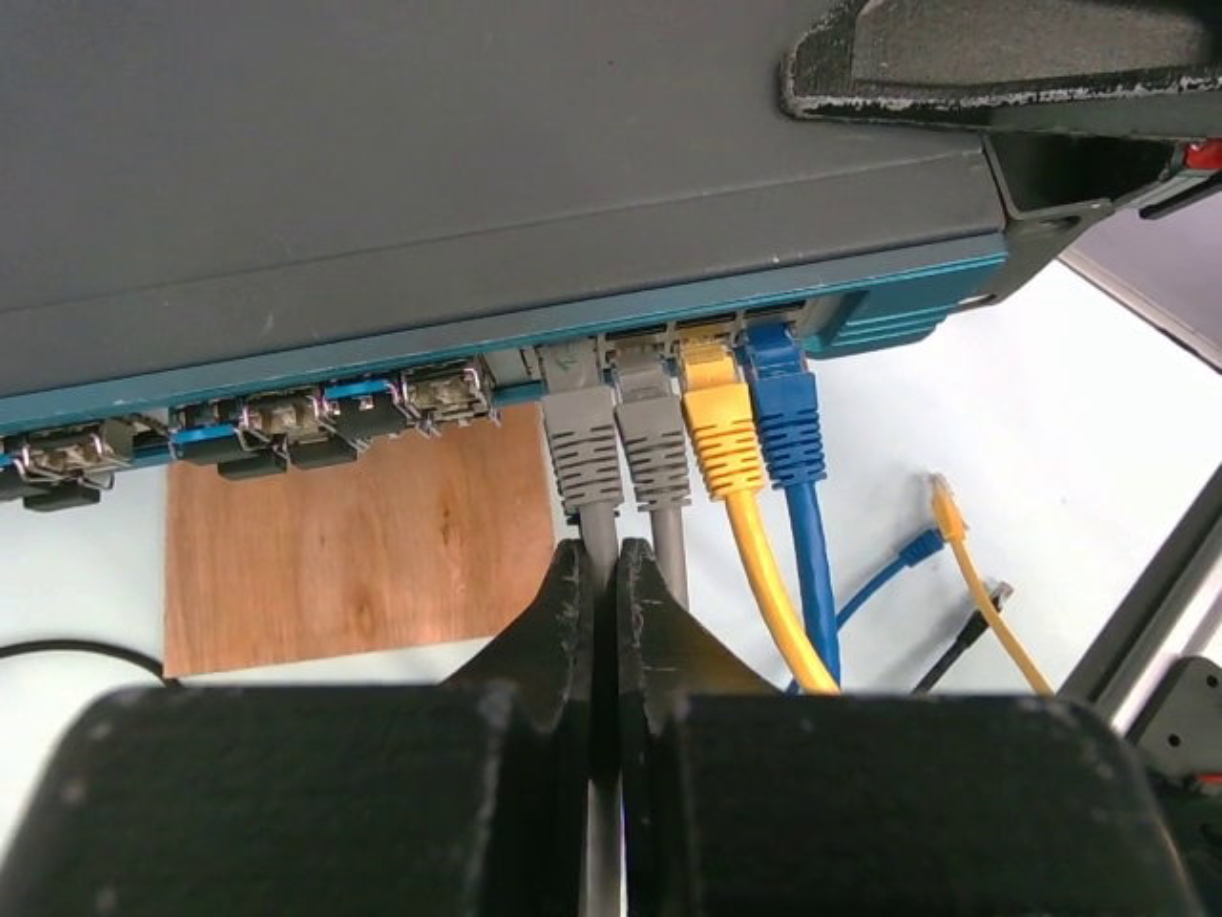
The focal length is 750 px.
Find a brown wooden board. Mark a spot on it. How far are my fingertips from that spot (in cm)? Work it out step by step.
Where the fingertips would meet: pixel (608, 553), depth ~ 14.9 cm
Brown wooden board: pixel (325, 545), depth ~ 42.2 cm
Ahead = object depth - fingertip depth = 42.2 - 14.9 = 27.3 cm
Right of the fingertips ~ -16.4 cm
Down from the fingertips ~ 2.8 cm
Straight-line distance = sqrt(ahead**2 + right**2 + down**2) = sqrt(27.3**2 + (-16.4)**2 + 2.8**2) = 32.0 cm
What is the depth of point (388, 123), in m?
0.139
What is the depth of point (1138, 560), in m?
0.424
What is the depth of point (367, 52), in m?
0.142
